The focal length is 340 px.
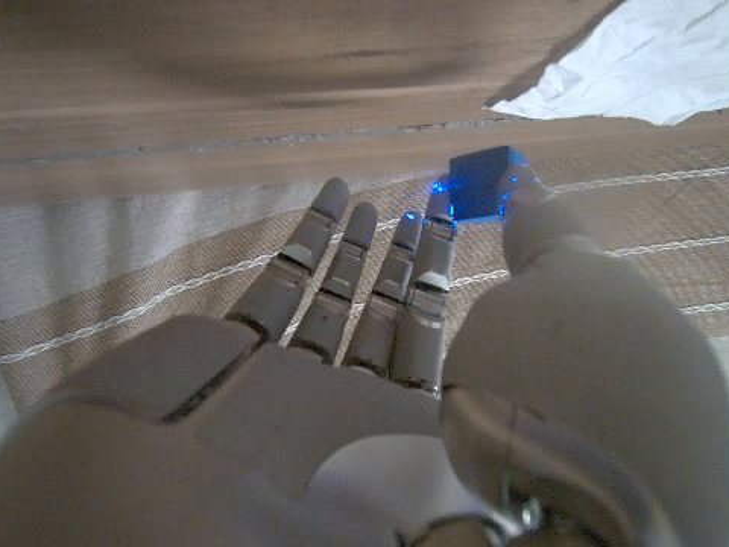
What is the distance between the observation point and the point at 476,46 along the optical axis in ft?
0.435

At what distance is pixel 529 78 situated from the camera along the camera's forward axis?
16.8 cm

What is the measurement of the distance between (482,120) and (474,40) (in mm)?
126

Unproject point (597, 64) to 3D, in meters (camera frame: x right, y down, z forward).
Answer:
(0.099, -0.082, 0.140)

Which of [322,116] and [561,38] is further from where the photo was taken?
[322,116]

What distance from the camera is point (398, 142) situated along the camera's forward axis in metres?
0.289

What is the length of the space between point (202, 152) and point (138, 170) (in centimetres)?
9.1

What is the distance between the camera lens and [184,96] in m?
0.162

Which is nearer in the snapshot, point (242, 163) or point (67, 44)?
point (67, 44)

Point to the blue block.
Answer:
(483,187)

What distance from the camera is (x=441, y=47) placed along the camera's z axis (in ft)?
0.433

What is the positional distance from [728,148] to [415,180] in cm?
50.9

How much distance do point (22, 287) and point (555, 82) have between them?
0.688 meters

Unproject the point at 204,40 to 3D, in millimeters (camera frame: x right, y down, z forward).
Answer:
(-51, -70, 117)

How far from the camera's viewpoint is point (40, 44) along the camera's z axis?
11.5 cm

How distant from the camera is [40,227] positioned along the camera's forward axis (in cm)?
50.9

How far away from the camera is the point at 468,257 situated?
521 mm

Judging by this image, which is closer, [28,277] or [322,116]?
[322,116]
